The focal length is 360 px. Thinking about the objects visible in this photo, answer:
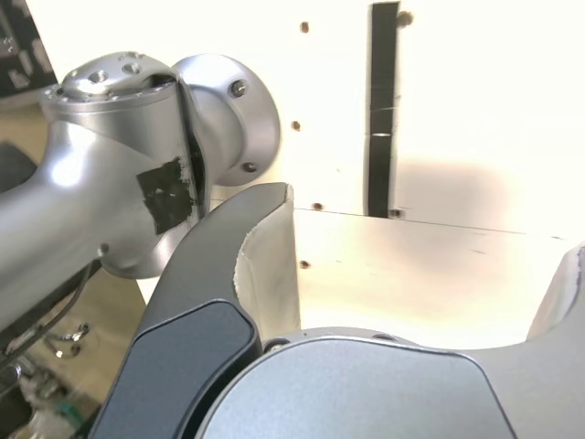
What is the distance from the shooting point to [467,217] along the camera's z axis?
26.3 cm

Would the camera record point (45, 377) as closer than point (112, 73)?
No

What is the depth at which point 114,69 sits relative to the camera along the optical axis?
6.92 inches

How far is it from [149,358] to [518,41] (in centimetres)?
24.0

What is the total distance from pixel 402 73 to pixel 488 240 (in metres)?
0.139

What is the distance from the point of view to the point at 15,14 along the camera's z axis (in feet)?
0.995

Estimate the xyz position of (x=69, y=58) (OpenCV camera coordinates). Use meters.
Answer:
(-0.190, -0.139, 0.303)

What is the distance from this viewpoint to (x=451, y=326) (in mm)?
323

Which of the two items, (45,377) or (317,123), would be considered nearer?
(317,123)

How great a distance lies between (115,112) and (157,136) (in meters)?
0.024

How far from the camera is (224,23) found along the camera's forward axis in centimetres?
24.7

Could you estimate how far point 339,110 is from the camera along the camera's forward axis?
25.3 centimetres

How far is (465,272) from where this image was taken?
288mm

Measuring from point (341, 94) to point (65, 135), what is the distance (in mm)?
169

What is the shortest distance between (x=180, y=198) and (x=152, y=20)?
0.146 meters

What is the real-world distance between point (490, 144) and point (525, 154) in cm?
2.2

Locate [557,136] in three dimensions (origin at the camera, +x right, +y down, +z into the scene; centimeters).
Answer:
(16.4, -5.1, 21.7)

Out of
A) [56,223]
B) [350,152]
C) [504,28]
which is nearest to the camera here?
[56,223]

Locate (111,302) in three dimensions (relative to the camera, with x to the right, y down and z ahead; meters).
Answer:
(-0.989, 0.457, 1.971)

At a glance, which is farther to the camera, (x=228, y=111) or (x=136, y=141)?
(x=228, y=111)

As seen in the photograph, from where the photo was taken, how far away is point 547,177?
0.231 metres

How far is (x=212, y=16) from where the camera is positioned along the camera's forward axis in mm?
247

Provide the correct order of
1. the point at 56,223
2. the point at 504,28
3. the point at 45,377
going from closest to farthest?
the point at 56,223 → the point at 504,28 → the point at 45,377
